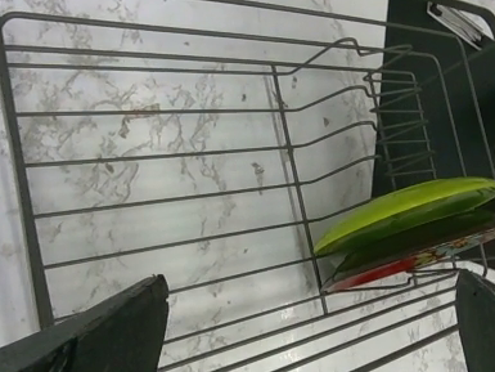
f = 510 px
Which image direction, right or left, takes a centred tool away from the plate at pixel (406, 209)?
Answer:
Left
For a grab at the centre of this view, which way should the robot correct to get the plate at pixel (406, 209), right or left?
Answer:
Right
